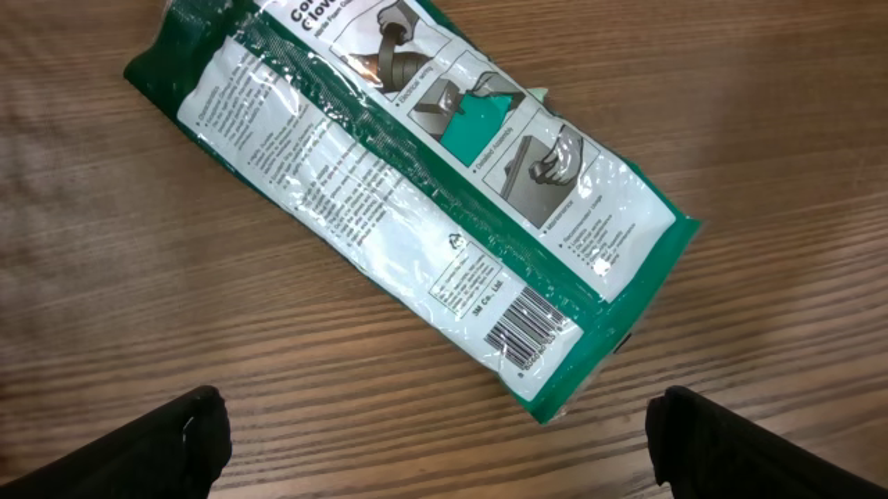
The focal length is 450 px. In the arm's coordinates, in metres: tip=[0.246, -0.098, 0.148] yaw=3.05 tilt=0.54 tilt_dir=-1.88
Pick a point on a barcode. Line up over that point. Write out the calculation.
Barcode: pixel (532, 323)
Going straight down, the gripper lands at: (405, 330)
Offset right in the picture ≈ 0.063 m
Offset up in the picture ≈ 0.007 m
Picture right, in the arm's axes = (cos(yaw), sin(yaw)) = (cos(3.05), sin(3.05)) = (-0.996, 0.091)
Picture up, in the arm's axes = (-sin(yaw), cos(yaw)) = (-0.091, -0.996)
Move = offset right * picture right + offset up * picture up = 0.063 * (-0.996, 0.091) + 0.007 * (-0.091, -0.996) = (-0.063, -0.001) m
Goal = tip + move = (0.246, -0.098) + (-0.063, -0.001) = (0.183, -0.099) m
Distance to move = sqrt((-0.063)^2 + (-0.001)^2) = 0.063 m
Lined up before the move (within 0.02 m)? 0.063 >= 0.02, so no
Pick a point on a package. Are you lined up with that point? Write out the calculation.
Package: pixel (337, 96)
Going straight down, the gripper lands at: (405, 330)
Offset right in the picture ≈ -0.037 m
Offset up in the picture ≈ 0.114 m
Picture right, in the arm's axes = (cos(yaw), sin(yaw)) = (cos(3.05), sin(3.05)) = (-0.996, 0.091)
Picture up, in the arm's axes = (-sin(yaw), cos(yaw)) = (-0.091, -0.996)
Move = offset right * picture right + offset up * picture up = -0.037 * (-0.996, 0.091) + 0.114 * (-0.091, -0.996) = (0.026, -0.117) m
Goal = tip + move = (0.246, -0.098) + (0.026, -0.117) = (0.272, -0.215) m
Distance to move = sqrt(0.026^2 + (-0.117)^2) = 0.120 m
Lined up (within 0.02 m)? 0.120 >= 0.02, so no
